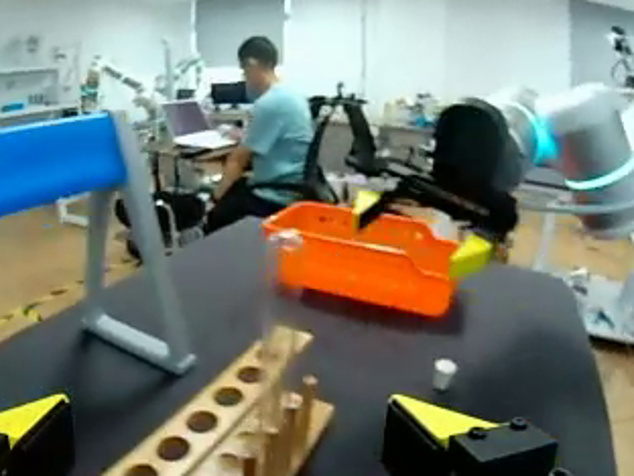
**What distance is the surface at 35,271 from the camera at?
(A) 2.3 m (B) 1.0 m (C) 5.0 m (D) 10.9 m**
A

**What distance is the surface at 11,192 from the camera at? A rough figure will do.**
0.3 m

**What distance is the surface at 496,39 from the camera at?
(A) 4.5 m (B) 2.7 m**
A

**What distance is the surface at 561,60 from the camera at?
(A) 7.9 m (B) 4.3 m**
B

**What distance is the surface at 368,381 from the camera at?
(A) 0.3 m (B) 0.4 m**
B

**What distance is the surface at 413,47 from the camera at?
(A) 0.9 m (B) 1.6 m (C) 4.8 m (D) 2.8 m**
C

**Looking at this photo, what's the depth of the surface at 230,379?
(A) 0.6 m (B) 0.2 m (C) 0.1 m (D) 0.3 m**
D

**What is the true 3D distance from the surface at 35,271 to the surface at 230,379?
(A) 2.6 m (B) 7.2 m (C) 3.6 m (D) 5.1 m**
A

